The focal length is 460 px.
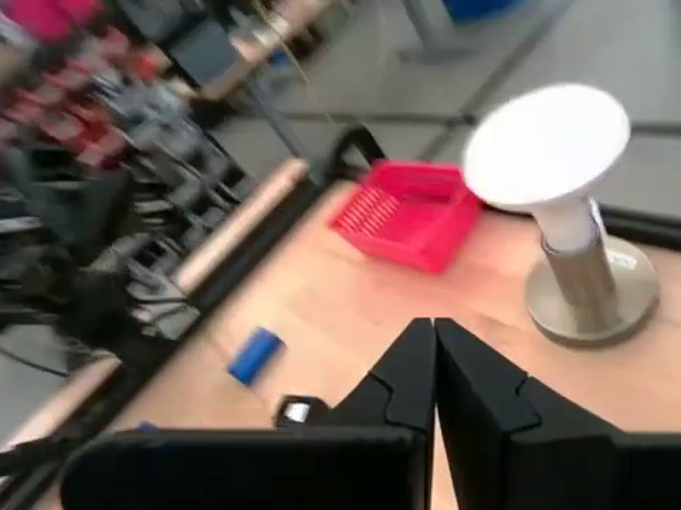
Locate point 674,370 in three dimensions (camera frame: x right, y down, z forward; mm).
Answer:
(221, 77, 281)

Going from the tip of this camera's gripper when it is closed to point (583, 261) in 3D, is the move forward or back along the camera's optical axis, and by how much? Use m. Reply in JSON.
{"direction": "forward", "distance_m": 0.193}

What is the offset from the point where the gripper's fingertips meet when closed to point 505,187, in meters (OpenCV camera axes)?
(0.068, -0.056, 0.135)

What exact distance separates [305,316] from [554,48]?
7.771ft

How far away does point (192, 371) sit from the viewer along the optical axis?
1.919ft

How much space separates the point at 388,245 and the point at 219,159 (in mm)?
1967

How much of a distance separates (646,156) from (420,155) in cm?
104.0

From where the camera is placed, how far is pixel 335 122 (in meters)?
3.136

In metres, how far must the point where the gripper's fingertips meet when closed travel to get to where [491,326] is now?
0.301

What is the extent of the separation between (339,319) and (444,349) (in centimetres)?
41.7

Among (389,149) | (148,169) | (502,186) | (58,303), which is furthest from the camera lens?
(389,149)

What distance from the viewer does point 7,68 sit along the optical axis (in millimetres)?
1818

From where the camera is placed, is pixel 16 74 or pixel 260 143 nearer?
pixel 16 74

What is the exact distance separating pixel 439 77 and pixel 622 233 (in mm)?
2666

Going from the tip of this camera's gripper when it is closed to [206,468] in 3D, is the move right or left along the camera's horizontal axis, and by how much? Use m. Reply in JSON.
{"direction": "left", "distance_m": 0.032}

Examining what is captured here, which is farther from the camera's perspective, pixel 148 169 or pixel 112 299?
pixel 148 169

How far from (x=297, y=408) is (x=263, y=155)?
2917 mm

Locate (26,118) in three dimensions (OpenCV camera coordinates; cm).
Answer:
(-117.9, -51.7, 185.5)

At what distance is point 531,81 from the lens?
85.43 inches

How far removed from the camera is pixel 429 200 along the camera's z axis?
53.8cm

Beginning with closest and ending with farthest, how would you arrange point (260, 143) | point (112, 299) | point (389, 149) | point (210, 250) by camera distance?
point (112, 299), point (210, 250), point (389, 149), point (260, 143)

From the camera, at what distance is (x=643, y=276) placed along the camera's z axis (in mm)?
317

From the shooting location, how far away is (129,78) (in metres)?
2.011

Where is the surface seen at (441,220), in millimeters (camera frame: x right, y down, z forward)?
(97, -33, 431)

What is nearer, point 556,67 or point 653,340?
point 653,340

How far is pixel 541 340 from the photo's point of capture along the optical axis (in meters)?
0.349

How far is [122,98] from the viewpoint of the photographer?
1.988 m
